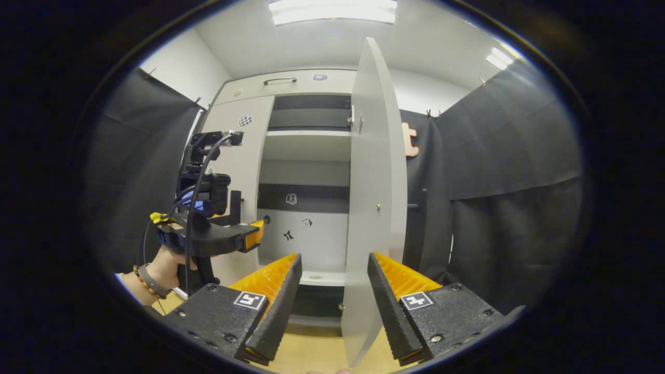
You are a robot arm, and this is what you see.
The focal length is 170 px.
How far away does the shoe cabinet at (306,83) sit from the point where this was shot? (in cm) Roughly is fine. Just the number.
42

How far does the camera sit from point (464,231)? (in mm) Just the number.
776

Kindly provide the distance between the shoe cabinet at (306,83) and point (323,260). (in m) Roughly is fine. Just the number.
0.79

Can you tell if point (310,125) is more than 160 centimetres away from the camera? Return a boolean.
false

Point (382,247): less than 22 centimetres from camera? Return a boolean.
true

